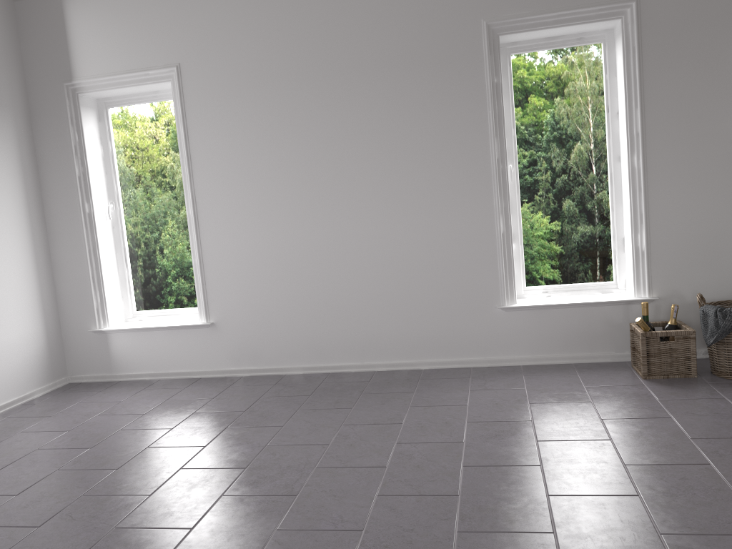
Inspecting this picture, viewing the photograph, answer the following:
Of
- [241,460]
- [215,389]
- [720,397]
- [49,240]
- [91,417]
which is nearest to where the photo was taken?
[241,460]

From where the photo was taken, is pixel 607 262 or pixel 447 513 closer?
pixel 447 513

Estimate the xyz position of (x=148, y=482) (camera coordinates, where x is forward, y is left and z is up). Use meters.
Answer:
(2.64, 0.90, -0.87)

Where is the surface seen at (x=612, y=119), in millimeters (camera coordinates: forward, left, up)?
(3881, -1512, 952)

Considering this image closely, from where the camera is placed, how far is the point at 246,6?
3.98 m

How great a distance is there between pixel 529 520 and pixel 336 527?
2.08 ft

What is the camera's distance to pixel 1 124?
4087 millimetres

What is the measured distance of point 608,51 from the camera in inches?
151

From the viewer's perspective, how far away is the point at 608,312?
149 inches

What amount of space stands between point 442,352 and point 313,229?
114cm

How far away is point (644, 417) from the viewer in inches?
113

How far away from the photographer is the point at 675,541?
1.86 metres

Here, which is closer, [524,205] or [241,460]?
[241,460]

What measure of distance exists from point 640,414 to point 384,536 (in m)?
1.49

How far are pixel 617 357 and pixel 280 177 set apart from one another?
7.76ft

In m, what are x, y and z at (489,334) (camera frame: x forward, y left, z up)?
(3.95, -0.77, -0.37)

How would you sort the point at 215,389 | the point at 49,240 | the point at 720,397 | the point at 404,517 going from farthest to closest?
1. the point at 49,240
2. the point at 215,389
3. the point at 720,397
4. the point at 404,517

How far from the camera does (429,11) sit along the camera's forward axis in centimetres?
378

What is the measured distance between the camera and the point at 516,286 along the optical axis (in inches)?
162

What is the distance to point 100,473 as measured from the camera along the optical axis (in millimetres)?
2784

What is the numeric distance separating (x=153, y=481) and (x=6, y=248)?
2243 millimetres

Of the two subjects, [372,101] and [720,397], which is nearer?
[720,397]

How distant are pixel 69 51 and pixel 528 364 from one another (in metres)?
3.63
